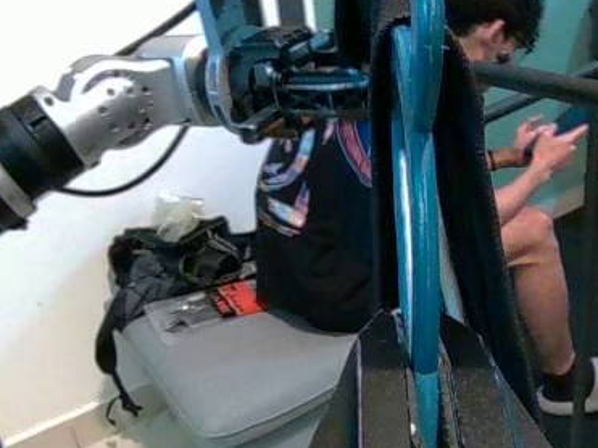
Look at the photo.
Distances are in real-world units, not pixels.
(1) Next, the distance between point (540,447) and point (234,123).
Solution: Roughly 32.5 centimetres
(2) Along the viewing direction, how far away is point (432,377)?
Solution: Roughly 8.1 centimetres
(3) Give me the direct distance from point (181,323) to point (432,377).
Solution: Roughly 108.6 centimetres
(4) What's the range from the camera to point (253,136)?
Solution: Roughly 38.4 centimetres
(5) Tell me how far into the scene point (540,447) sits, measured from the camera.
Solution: Roughly 7.2 centimetres
